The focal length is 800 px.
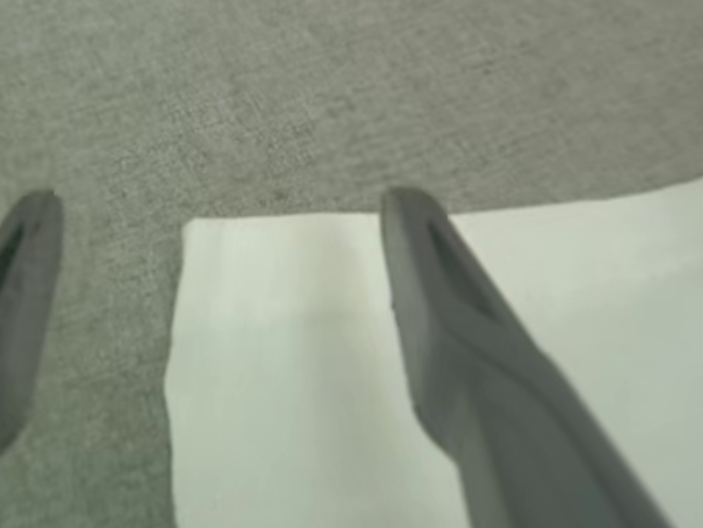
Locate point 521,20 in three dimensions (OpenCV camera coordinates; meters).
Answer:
(0.036, -0.052, 0.173)

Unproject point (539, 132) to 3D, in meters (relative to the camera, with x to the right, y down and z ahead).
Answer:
(0.035, -0.025, 0.158)

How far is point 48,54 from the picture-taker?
0.501 ft

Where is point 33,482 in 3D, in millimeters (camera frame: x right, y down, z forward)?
(-46, 32, 113)

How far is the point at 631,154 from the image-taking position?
0.518ft

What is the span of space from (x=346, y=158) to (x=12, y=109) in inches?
2.57

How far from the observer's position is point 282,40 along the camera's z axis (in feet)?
0.527

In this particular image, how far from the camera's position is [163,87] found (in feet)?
0.494

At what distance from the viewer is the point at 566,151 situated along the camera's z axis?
0.156m

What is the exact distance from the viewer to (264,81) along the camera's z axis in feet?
0.507

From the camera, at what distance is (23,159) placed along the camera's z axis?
0.139 meters

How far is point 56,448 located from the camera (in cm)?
11.6

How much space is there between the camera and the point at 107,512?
114 millimetres
